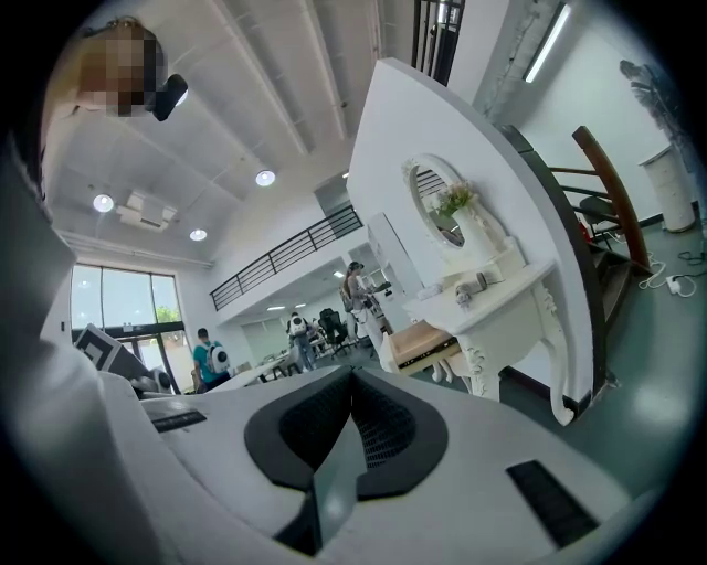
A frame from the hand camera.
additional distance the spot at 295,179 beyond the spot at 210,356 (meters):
2.7
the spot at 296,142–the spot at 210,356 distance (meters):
5.8
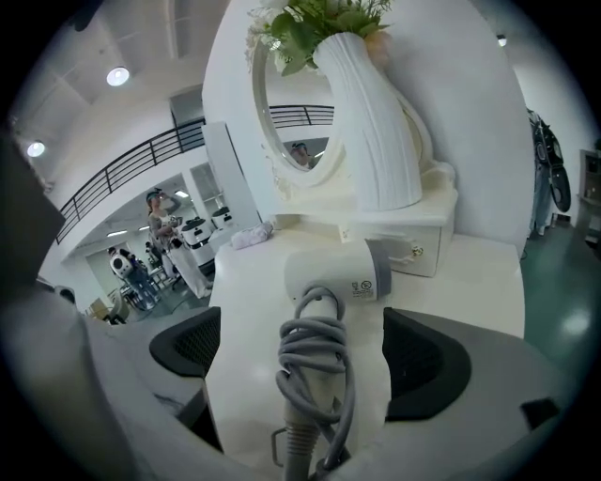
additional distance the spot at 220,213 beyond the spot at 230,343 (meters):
2.5
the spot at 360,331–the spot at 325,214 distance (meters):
0.2
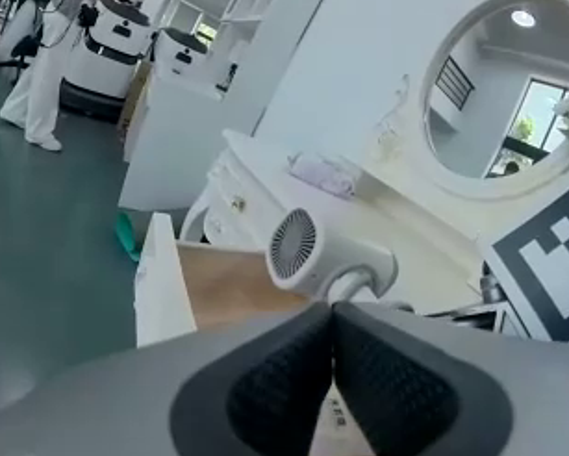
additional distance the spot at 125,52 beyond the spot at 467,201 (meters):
1.5
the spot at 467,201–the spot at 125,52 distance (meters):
2.9
